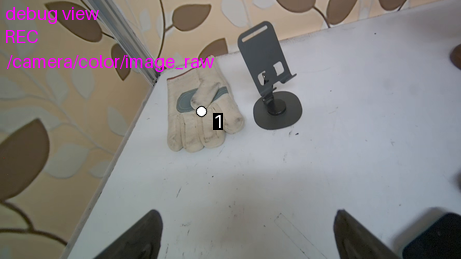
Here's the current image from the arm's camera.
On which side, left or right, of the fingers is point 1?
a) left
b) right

a)

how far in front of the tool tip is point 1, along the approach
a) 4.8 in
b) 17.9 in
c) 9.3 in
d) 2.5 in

c)

